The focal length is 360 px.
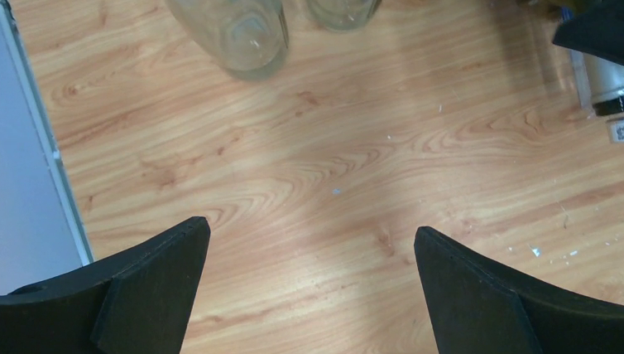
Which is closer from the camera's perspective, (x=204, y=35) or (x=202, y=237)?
(x=202, y=237)

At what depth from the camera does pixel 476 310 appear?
90 mm

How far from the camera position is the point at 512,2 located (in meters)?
0.39

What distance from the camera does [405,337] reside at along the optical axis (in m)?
0.40

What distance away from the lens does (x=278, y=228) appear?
0.40 m

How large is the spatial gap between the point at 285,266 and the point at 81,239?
0.24 meters

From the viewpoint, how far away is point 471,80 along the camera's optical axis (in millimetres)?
392

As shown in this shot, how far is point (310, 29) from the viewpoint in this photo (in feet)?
1.29

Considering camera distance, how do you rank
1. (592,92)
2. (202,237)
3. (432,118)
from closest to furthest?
(202,237), (592,92), (432,118)

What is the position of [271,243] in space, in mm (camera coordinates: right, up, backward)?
(-45, -74, -400)

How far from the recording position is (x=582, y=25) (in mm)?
219

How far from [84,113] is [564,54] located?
538 millimetres

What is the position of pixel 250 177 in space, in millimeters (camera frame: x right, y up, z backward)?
(-69, 0, -399)

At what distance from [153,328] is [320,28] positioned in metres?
0.36

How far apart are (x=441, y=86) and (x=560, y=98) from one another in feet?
0.43

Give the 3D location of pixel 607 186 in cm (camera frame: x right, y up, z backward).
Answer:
(32.7, -1.0, -39.1)

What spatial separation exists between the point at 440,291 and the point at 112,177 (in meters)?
0.39

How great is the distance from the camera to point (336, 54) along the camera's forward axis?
15.53 inches

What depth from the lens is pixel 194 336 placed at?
15.92 inches

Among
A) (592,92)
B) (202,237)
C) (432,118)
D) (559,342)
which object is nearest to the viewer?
(559,342)

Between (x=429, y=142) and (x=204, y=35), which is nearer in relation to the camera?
(x=204, y=35)

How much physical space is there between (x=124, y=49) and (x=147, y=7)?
0.05 m

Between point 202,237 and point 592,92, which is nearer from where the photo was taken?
point 202,237
